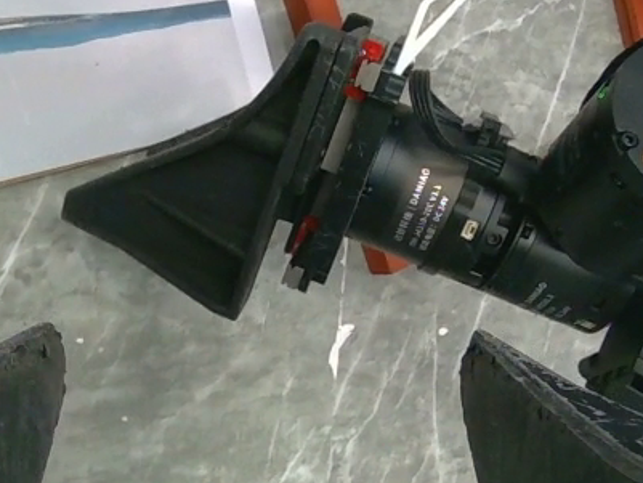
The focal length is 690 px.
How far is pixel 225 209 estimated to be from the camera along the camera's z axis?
0.797ft

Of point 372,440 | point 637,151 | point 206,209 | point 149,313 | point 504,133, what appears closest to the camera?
point 637,151

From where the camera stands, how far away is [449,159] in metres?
0.251

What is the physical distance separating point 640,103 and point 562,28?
37.5cm

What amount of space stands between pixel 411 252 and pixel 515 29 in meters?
0.302

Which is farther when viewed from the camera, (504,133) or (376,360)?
(376,360)

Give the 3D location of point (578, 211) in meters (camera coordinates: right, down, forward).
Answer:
(0.080, -0.009, 0.219)

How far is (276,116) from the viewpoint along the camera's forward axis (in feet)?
0.741

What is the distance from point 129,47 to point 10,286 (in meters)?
0.125

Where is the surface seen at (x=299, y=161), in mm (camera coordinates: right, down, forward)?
(-7, -26, 223)

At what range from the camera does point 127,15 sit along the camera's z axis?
0.329 meters

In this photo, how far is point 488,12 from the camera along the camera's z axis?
0.483 m

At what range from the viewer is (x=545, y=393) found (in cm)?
10.4

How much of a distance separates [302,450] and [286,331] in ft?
0.224

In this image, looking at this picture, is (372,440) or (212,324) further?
(372,440)

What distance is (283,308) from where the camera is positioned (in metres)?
0.380

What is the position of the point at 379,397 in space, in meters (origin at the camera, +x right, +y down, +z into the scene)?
(0.034, 0.094, 0.419)

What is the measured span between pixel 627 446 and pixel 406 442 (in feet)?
1.182

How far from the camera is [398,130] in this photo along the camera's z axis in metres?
0.248

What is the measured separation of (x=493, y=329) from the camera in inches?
18.87

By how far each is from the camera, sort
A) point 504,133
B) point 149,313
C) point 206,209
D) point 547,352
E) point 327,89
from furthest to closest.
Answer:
point 547,352, point 149,313, point 504,133, point 206,209, point 327,89

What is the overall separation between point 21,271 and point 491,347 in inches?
9.27

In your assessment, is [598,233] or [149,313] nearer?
[598,233]
